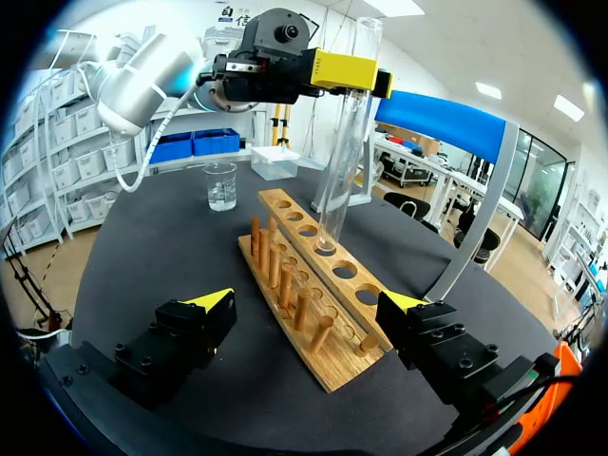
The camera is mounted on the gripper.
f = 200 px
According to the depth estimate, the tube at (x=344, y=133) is 0.128m from the camera.
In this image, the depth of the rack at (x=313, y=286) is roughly 0.229m.
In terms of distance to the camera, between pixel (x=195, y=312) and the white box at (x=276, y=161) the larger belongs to the white box at (x=276, y=161).
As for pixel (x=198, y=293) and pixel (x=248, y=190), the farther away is pixel (x=248, y=190).
